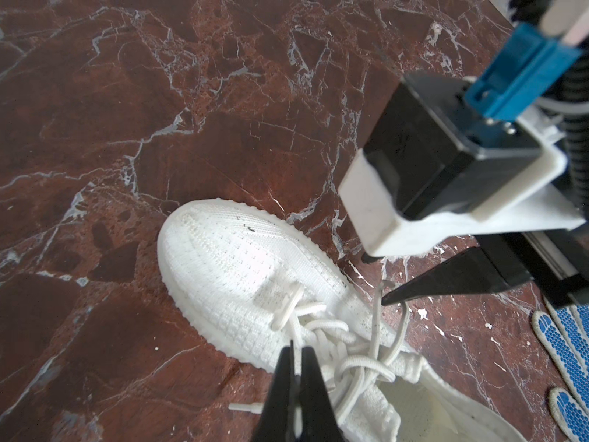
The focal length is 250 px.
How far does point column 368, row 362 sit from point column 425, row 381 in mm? The distance is about 42 mm.
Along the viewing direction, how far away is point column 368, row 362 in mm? 132 mm, roughly.
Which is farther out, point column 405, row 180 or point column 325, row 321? Point column 325, row 321, it's more distant.
